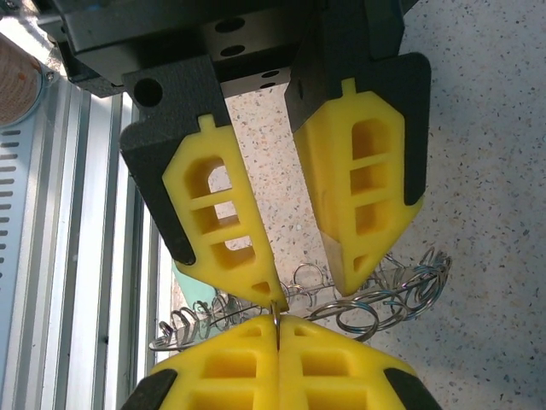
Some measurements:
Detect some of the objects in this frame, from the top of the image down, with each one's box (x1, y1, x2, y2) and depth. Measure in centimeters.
1. brown cylindrical container: [0, 34, 44, 126]; 26.6 cm
2. light blue slotted panel: [0, 115, 36, 386]; 28.4 cm

